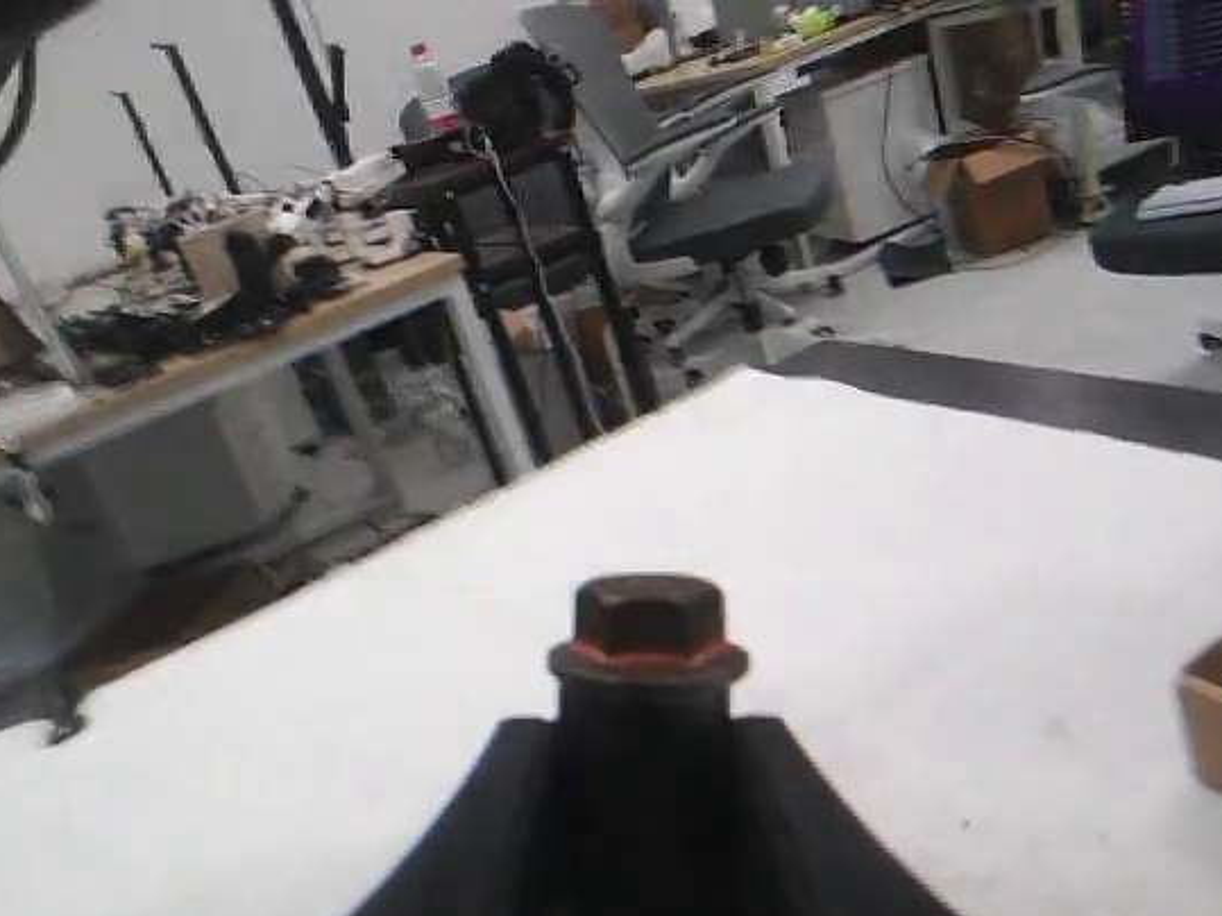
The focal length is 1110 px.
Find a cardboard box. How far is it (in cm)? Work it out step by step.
Position in the image: (994, 187)
Edge pixels: (984, 151), (1011, 247)
Span in the image = sqrt((1011 - 984)^2 + (247 - 151)^2) = 100 px
Actual span: about 28.5 cm
Depth = focal length * actual span / span in the image = 1110 * 28.5 / 100 = 316.4 cm
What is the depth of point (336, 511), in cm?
300.1
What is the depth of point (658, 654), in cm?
10.9
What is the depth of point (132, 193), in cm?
383.4
